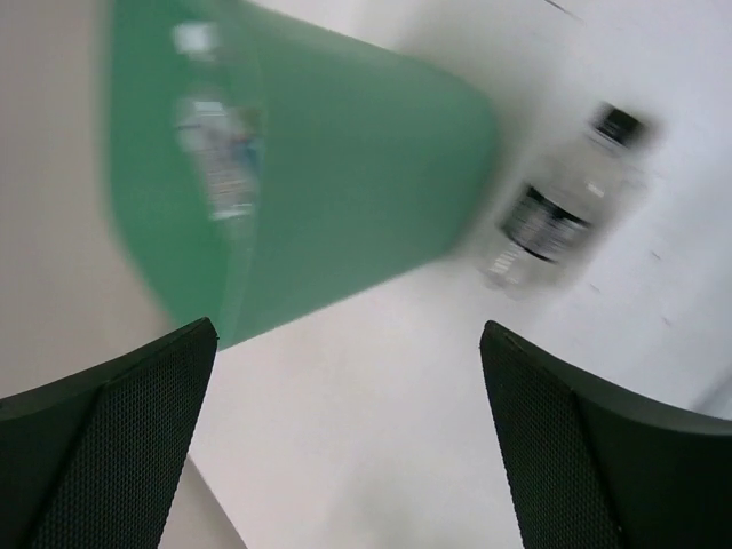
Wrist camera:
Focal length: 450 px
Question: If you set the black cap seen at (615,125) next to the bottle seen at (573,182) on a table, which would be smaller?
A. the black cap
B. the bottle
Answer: A

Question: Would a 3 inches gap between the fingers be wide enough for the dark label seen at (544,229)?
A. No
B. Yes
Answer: B

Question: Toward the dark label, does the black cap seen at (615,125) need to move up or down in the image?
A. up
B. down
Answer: B

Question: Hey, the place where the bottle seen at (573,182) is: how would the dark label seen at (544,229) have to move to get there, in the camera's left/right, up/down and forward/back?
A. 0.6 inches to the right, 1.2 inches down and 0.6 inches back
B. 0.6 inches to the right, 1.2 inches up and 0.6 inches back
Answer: B

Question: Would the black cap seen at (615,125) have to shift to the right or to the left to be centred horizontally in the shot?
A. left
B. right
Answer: A

